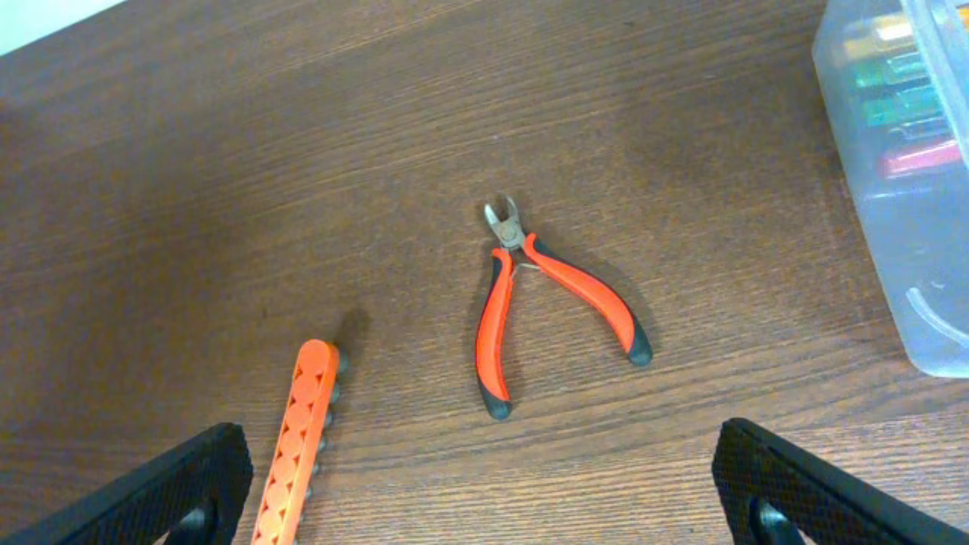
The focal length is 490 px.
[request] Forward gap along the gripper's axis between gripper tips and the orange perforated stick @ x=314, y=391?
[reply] approximately 126mm
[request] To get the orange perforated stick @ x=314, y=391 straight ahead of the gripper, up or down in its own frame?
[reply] down
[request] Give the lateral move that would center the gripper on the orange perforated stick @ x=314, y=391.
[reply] left 86mm
